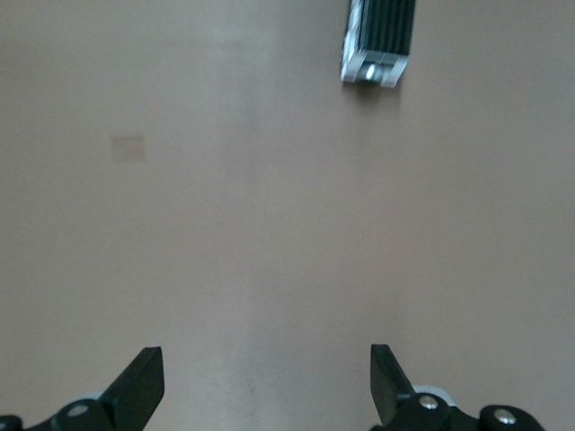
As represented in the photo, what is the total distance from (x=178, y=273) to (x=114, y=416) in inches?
8.45

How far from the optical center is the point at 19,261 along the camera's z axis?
0.313 meters

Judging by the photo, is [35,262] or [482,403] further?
[482,403]

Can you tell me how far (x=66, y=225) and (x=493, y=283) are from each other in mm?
400

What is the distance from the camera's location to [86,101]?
0.311m

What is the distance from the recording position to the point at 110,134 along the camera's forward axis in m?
0.313

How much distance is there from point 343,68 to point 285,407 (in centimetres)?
31.6

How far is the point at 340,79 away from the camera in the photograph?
320 millimetres

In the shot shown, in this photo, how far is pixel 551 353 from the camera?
33.7 centimetres

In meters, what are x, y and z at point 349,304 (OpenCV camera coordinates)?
(0.059, 0.084, 0.327)

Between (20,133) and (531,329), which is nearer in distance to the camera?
(20,133)

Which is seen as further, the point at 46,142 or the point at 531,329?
the point at 531,329

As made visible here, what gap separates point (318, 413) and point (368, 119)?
28.0 cm

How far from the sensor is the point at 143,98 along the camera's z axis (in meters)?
0.313

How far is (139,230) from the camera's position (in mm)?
317

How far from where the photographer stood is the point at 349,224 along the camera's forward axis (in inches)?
12.78

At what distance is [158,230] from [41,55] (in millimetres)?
183

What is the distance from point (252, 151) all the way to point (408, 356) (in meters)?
0.243

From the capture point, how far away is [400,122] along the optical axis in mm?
323

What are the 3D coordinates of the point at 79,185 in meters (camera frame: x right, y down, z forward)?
(-0.186, -0.027, 0.314)

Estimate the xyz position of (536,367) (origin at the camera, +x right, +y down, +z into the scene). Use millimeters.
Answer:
(244, 149, 336)
